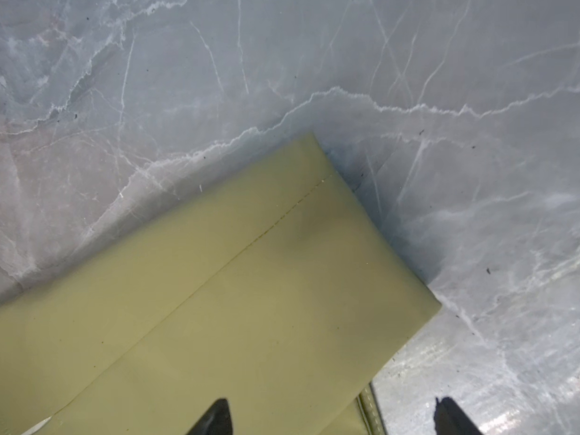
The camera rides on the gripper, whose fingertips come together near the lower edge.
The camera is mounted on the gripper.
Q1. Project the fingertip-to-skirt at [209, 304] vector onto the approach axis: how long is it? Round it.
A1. roughly 0.09 meters

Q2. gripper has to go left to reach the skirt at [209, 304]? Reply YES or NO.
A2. YES

